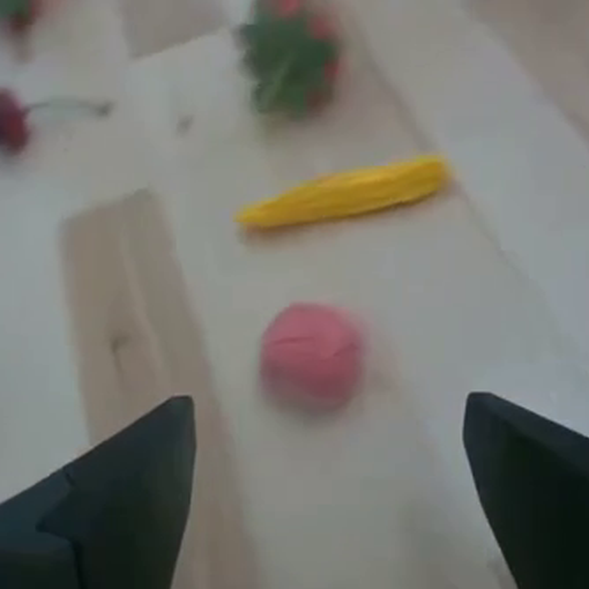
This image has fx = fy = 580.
The yellow pepper: how wide (cm)?
1.4
So how long's the yellow pepper (cm)?
6.9
